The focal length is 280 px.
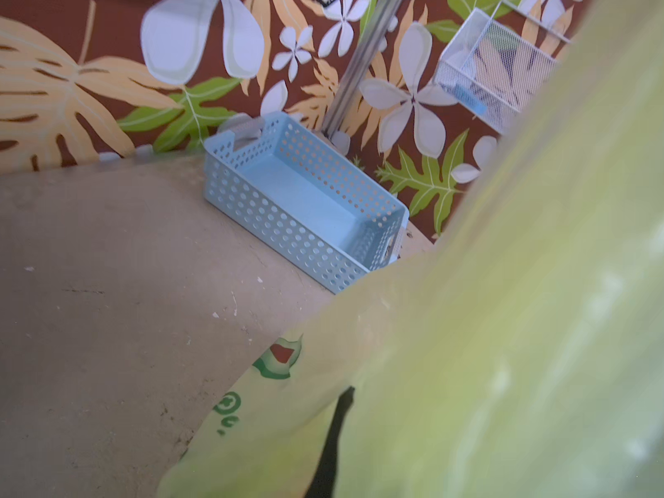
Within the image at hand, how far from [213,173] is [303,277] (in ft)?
0.589

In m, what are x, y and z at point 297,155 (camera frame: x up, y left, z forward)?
(0.171, 0.064, 0.546)

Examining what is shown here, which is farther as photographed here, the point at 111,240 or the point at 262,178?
the point at 262,178

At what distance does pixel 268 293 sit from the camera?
38.1cm

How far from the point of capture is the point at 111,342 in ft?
0.915

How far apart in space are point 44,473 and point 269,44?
0.540 m

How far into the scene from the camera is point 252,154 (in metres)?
0.490

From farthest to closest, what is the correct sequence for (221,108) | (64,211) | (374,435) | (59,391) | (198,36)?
(221,108) → (198,36) → (64,211) → (59,391) → (374,435)

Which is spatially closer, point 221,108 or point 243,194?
point 243,194

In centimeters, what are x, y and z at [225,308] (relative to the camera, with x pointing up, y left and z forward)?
(-6.6, 12.4, 34.5)

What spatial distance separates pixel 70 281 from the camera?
0.294 m

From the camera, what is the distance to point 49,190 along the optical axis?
338 millimetres

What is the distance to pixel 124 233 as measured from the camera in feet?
1.134

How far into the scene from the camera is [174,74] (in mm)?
399

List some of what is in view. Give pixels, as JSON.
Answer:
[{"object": "plastic bag", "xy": [519, 302]}]

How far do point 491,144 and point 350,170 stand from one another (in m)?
0.319

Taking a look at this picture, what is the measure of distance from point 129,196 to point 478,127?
24.87 inches

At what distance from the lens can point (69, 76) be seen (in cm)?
32.4
